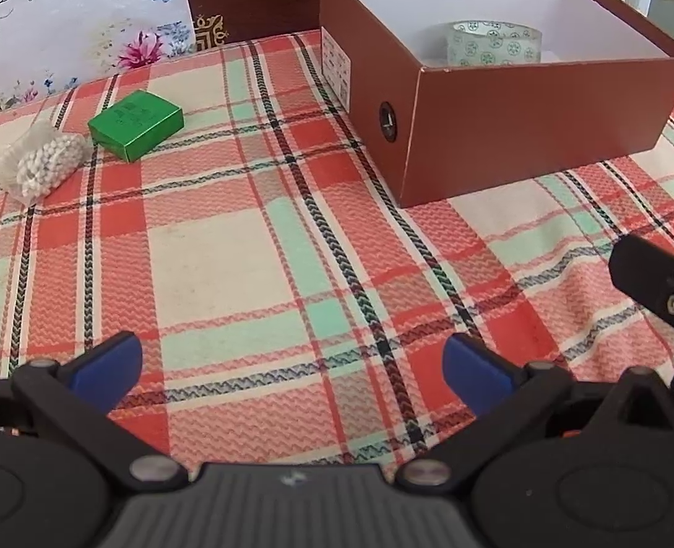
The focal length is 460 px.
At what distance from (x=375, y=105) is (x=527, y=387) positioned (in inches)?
9.11

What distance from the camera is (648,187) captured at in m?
0.307

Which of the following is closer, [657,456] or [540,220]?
[657,456]

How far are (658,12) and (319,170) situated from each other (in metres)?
0.778

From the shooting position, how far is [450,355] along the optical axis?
13.6 cm

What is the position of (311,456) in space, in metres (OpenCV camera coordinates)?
(-0.009, 0.079, 0.188)

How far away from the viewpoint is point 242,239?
10.52 inches

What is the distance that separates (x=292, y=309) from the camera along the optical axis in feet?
0.778

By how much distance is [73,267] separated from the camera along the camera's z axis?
249 mm

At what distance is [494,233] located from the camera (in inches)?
10.77

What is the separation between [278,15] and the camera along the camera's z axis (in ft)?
1.451

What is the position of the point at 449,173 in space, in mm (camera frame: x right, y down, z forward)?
(70, -61, 274)

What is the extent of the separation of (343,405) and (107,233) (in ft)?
0.599

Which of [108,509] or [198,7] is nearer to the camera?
[108,509]

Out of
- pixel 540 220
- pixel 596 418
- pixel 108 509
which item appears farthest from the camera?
pixel 540 220

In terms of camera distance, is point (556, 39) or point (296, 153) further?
point (556, 39)

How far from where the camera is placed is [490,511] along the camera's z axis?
2.15 inches

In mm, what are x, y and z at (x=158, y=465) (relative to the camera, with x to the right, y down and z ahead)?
(-26, 30, 62)

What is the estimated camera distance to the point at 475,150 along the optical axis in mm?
264

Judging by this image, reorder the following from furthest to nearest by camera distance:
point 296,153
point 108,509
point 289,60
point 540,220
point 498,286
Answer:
point 289,60, point 296,153, point 540,220, point 498,286, point 108,509

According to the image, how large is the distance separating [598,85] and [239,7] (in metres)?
0.361

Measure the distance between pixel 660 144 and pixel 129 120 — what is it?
0.470m

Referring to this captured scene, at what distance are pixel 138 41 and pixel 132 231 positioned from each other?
0.879 ft
